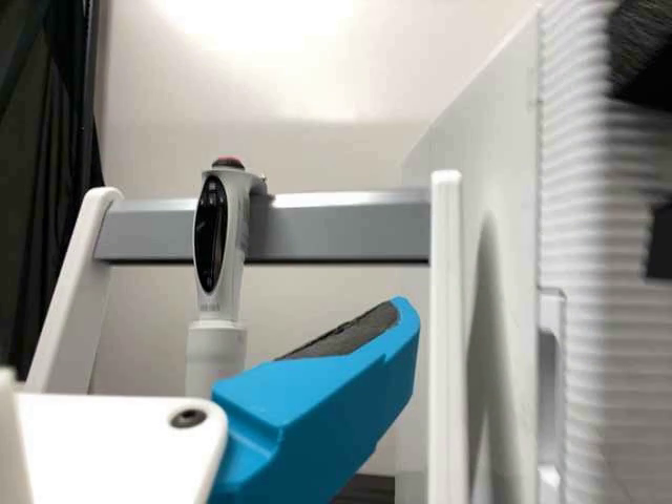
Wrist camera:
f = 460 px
The picture puts the pipette at (215, 253) at a depth of 29.9 centimeters.
Comparing pixel (216, 119) with pixel (353, 244), the object at greater depth is pixel (216, 119).
The z-distance from the camera to pixel (569, 337) is 21.6 centimeters.
